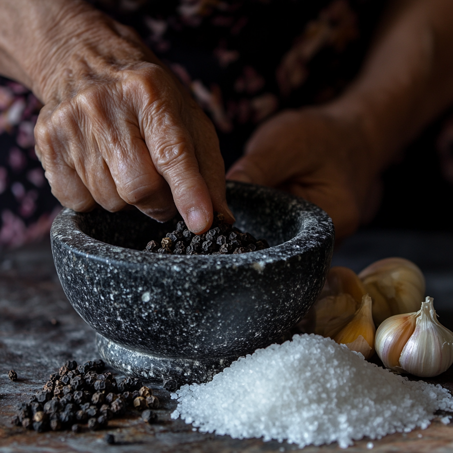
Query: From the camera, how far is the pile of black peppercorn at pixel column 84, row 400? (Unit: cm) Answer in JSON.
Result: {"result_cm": 40.0}
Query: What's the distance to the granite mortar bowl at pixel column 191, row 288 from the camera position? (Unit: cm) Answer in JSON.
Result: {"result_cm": 38.2}
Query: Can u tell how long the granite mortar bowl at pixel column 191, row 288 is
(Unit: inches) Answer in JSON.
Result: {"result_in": 5.4}
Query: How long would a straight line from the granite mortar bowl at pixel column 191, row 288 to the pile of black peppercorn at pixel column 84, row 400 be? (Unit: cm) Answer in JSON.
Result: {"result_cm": 8.5}
